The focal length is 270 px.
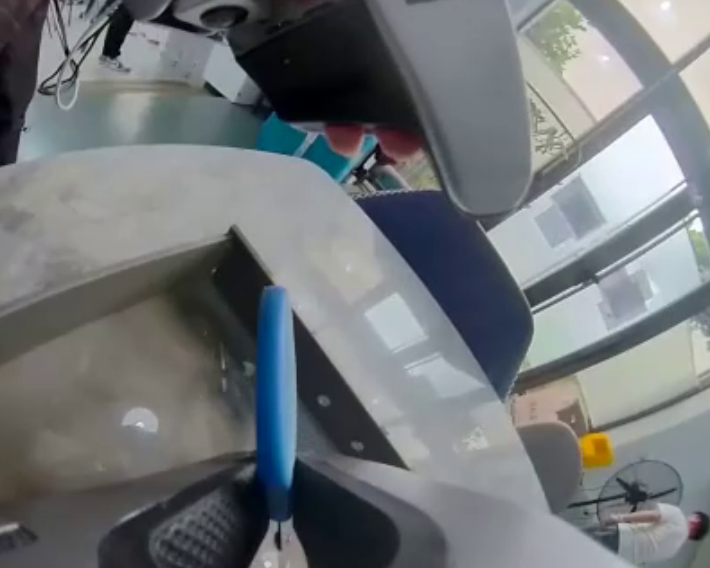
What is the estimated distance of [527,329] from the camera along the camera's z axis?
0.398 meters

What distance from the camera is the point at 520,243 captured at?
218.6cm

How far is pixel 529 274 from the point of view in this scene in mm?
2231

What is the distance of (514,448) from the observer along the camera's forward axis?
0.329 m

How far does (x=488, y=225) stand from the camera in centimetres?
224.8

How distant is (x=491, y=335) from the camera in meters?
0.390
